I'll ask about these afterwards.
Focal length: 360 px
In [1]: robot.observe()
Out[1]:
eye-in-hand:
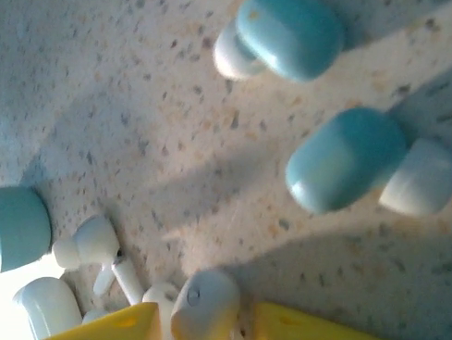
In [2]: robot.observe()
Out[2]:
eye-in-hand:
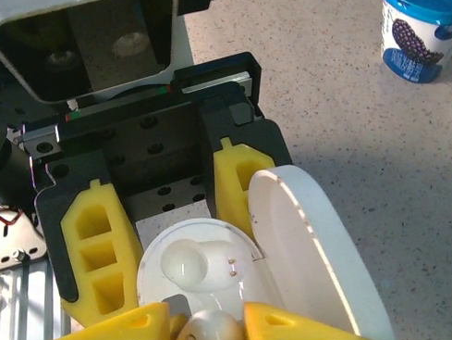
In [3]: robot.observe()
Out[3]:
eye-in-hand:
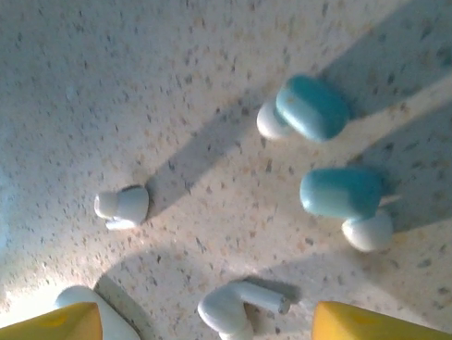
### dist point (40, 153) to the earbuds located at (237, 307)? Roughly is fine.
0.16 m

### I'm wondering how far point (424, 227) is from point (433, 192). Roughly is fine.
0.01 m

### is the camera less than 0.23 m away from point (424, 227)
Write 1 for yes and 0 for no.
1

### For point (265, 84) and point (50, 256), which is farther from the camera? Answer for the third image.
point (50, 256)

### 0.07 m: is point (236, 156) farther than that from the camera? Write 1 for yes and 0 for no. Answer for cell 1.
1

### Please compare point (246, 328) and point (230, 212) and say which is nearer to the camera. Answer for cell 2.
point (246, 328)

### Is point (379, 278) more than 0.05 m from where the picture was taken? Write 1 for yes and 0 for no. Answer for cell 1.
1

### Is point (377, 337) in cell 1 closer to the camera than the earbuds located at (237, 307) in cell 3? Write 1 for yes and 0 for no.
1

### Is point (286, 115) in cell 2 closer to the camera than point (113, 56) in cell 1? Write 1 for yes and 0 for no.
0

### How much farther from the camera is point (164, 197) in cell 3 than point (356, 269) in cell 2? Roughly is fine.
0.08 m

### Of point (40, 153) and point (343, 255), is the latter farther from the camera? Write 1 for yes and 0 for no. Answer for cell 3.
0

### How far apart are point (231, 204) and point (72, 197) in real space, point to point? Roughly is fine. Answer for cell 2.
0.05 m

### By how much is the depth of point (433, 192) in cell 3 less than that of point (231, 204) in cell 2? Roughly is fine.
0.03 m

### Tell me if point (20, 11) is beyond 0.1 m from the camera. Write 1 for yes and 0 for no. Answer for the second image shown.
0

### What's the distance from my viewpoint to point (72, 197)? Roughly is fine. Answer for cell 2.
0.12 m

